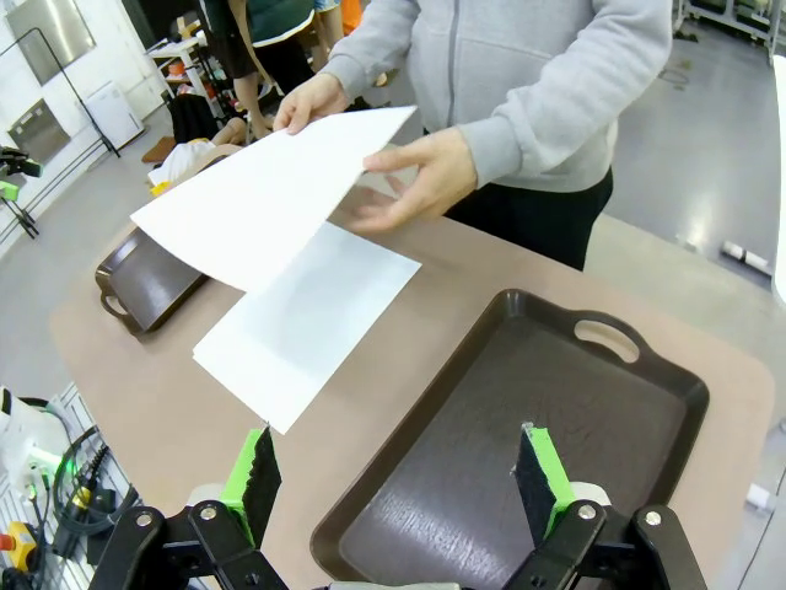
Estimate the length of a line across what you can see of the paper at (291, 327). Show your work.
Physical size ~ 29.6 cm
Edge pixels: (236, 395), (365, 240)
Apparent size = sqrt((365 - 236)**2 + (395 - 240)**2) = 202 px
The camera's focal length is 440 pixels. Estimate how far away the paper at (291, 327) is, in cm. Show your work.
Distance = focal length * physical size / apparent size = 440 * 29.6 / 202 = 64.5 cm
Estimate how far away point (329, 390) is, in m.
0.54
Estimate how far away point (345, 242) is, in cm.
67.5
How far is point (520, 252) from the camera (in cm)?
59.7
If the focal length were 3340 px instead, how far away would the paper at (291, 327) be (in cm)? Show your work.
Distance = focal length * physical size / apparent size = 3340 * 29.6 / 202 = 489.4 cm
